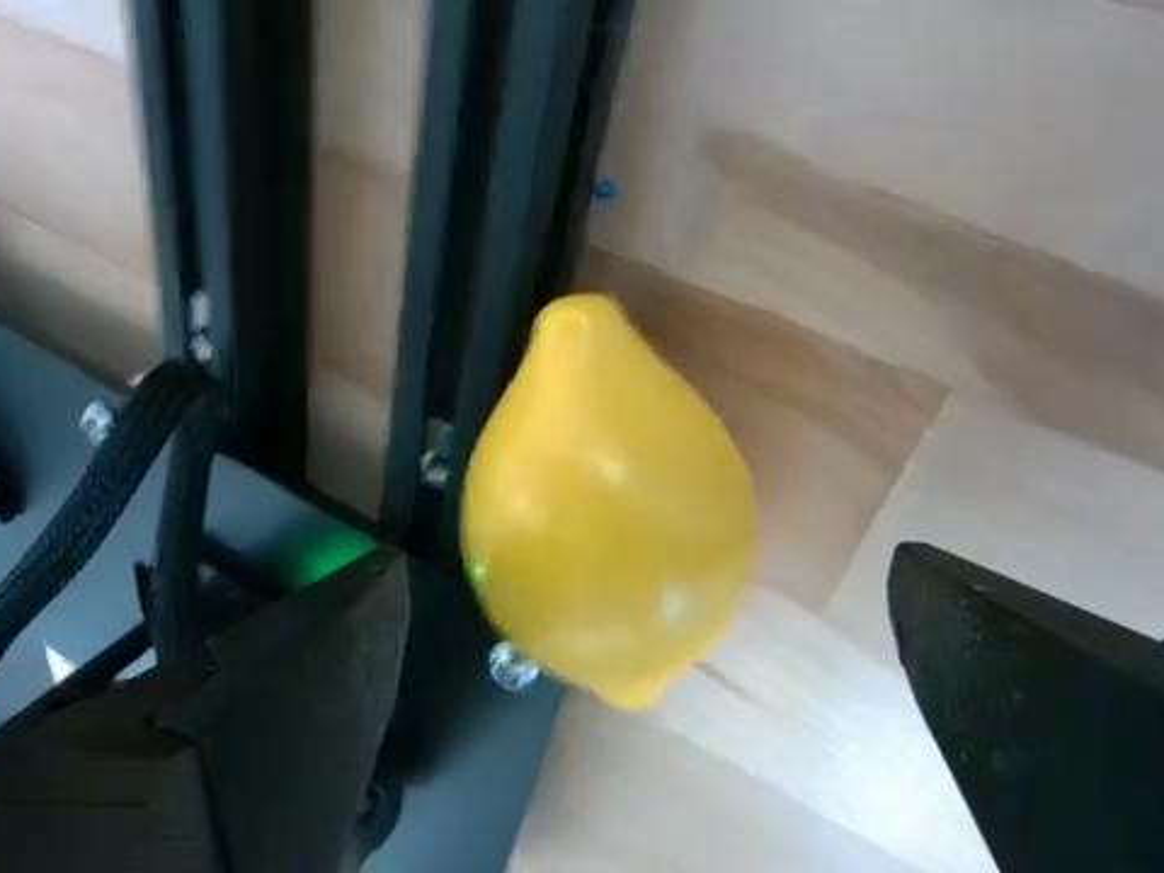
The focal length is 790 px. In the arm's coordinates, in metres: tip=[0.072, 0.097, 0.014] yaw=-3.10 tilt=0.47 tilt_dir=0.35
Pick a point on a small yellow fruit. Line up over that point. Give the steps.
Small yellow fruit: pixel (612, 495)
Spot straight below the gripper: (633, 576)
Offset right in the image ~ -0.005 m
Offset up in the image ~ 0.011 m
Image right, in the arm's axes = (cos(yaw), sin(yaw)) = (cos(-3.10), sin(-3.10)) = (-0.999, -0.042)
Image up, in the arm's axes = (-sin(yaw), cos(yaw)) = (0.042, -0.999)
Move = offset right * image right + offset up * image up = -0.005 * (-0.999, -0.042) + 0.011 * (0.042, -0.999) = (0.005, -0.011) m
New position = tip + move = (0.072, 0.097) + (0.005, -0.011) = (0.077, 0.086) m
Length of the move = sqrt(0.005**2 + (-0.011)**2) = 0.012 m
Lined up already (within 0.02 m)? 0.012 < 0.02, so yes
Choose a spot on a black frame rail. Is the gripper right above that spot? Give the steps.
Black frame rail: pixel (478, 221)
Spot straight below the gripper: (633, 576)
Offset right in the image ~ -0.032 m
Offset up in the image ~ 0.043 m
Image right, in the arm's axes = (cos(yaw), sin(yaw)) = (cos(-3.10), sin(-3.10)) = (-0.999, -0.042)
Image up, in the arm's axes = (-sin(yaw), cos(yaw)) = (0.042, -0.999)
Move = offset right * image right + offset up * image up = -0.032 * (-0.999, -0.042) + 0.043 * (0.042, -0.999) = (0.034, -0.042) m
New position = tip + move = (0.072, 0.097) + (0.034, -0.042) = (0.106, 0.055) m
Length of the move = sqrt(0.034**2 + (-0.042)**2) = 0.054 m
Lined up (within 0.02 m)? 0.054 >= 0.02, so no
